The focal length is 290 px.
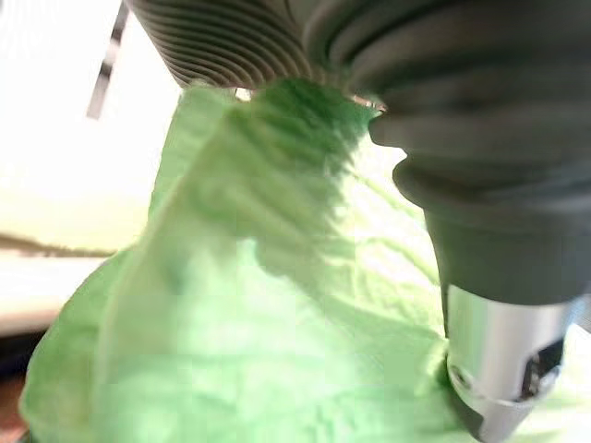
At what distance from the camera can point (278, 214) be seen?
83 millimetres

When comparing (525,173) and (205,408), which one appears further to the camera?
(205,408)

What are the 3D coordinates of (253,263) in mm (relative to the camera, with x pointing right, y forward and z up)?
(-13, 81, -7)

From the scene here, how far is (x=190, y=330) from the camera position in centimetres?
7.7

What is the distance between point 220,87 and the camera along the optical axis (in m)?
0.105

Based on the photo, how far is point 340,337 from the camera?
0.080m

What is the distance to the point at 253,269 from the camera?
81 millimetres

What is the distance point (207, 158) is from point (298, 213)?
34 millimetres

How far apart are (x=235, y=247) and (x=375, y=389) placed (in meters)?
0.053

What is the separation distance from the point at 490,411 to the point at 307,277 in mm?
54

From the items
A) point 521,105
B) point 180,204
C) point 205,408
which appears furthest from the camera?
point 180,204

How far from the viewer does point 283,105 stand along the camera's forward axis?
8.9 cm

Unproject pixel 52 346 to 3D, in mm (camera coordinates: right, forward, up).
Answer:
(-96, 112, -42)

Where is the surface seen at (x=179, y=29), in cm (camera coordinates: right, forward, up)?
(-3.7, 8.9, 6.5)

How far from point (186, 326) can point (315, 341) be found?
3.5cm

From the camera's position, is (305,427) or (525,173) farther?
(305,427)

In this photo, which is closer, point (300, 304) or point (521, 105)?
point (521, 105)

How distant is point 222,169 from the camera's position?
0.289 feet

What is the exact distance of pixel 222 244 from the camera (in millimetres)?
83

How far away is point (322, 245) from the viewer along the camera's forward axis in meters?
0.084

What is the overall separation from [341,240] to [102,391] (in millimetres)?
74

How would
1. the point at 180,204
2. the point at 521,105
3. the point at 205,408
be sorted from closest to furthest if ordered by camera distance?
the point at 521,105
the point at 205,408
the point at 180,204
